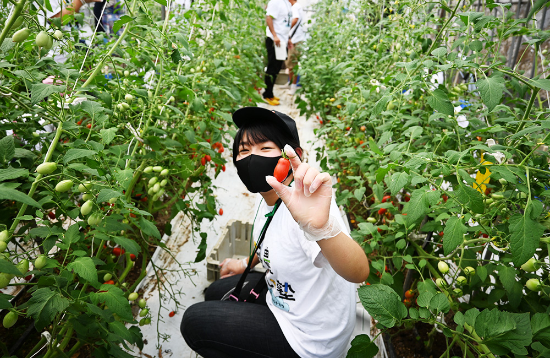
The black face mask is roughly 117 millimetres across.
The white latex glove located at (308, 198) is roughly 96 millimetres across.
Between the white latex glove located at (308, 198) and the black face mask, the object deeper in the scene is the black face mask.
